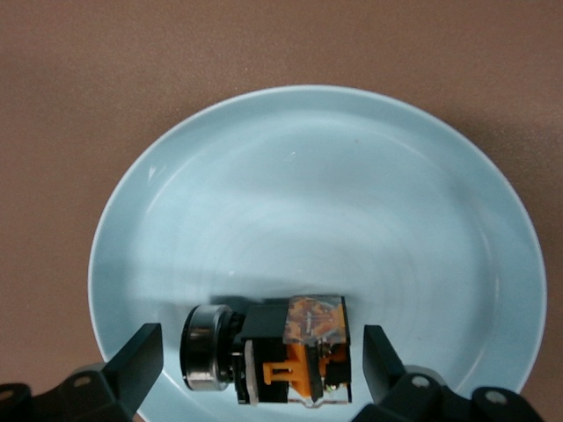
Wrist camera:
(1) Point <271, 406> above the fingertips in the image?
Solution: No
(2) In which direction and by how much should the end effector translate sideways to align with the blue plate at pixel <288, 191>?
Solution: Right 1.2 centimeters
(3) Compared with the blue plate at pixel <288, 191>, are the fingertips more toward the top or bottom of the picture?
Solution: Bottom
